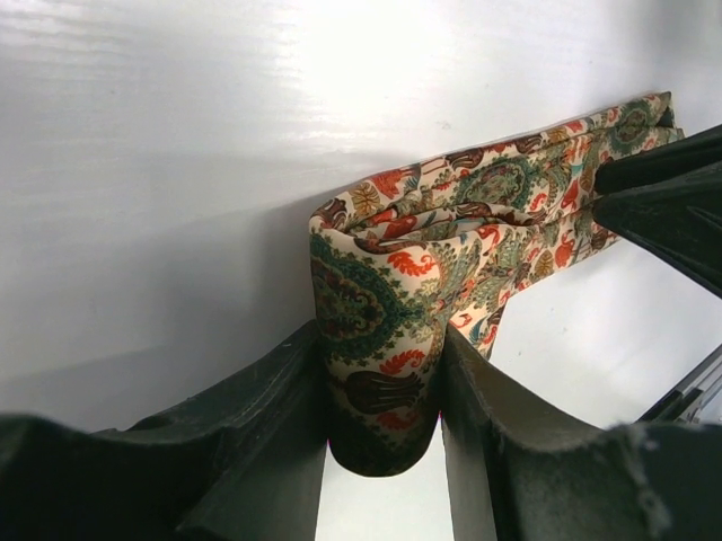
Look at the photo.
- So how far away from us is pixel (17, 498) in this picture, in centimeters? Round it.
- 4 cm, roughly.
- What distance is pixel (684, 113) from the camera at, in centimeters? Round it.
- That's 29 cm.
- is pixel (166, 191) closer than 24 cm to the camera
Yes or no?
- Yes.
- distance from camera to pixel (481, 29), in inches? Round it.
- Pixel (481, 29) sits about 6 in away.
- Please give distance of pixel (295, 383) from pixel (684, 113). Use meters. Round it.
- Approximately 0.31 m.
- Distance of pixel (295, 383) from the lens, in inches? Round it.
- Its depth is about 4 in.
